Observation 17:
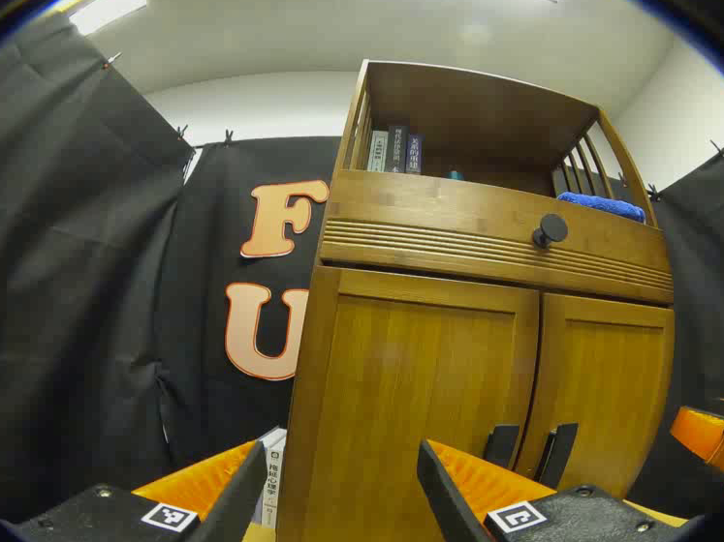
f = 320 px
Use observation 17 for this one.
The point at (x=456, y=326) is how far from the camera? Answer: About 13.3 inches
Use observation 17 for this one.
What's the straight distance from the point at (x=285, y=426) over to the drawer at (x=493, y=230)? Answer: About 32.8 inches
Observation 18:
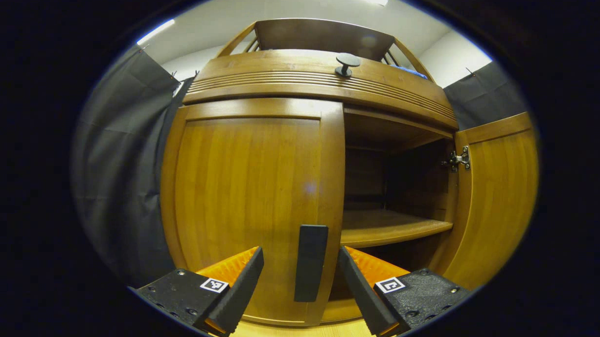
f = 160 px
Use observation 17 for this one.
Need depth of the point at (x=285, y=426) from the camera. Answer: About 31.6 inches
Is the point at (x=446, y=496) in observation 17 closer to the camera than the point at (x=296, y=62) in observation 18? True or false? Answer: True
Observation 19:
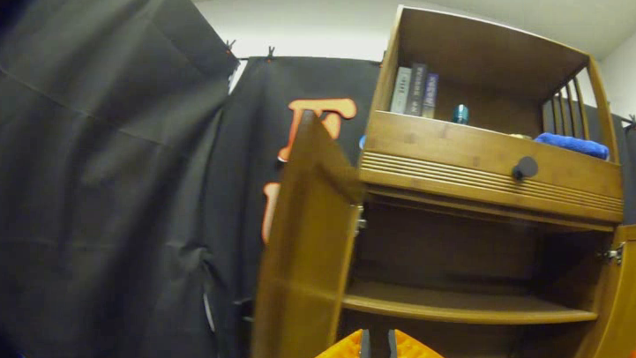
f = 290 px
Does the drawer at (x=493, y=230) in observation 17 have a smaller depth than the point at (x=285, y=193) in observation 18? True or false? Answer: False
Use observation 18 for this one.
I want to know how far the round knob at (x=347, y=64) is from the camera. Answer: About 6.9 inches
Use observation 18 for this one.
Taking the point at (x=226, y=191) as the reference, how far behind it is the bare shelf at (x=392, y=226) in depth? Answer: About 2.6 inches
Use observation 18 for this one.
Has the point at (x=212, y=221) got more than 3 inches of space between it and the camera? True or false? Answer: True
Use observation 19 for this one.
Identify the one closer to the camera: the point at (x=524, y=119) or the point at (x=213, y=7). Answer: The point at (x=524, y=119)
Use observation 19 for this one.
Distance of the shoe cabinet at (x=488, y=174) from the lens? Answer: About 16.4 inches
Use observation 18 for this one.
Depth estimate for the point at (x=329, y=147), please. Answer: About 7.8 inches
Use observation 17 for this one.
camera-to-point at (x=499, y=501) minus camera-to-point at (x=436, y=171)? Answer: About -29.7 inches
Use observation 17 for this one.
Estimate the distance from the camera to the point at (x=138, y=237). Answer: About 32.1 inches
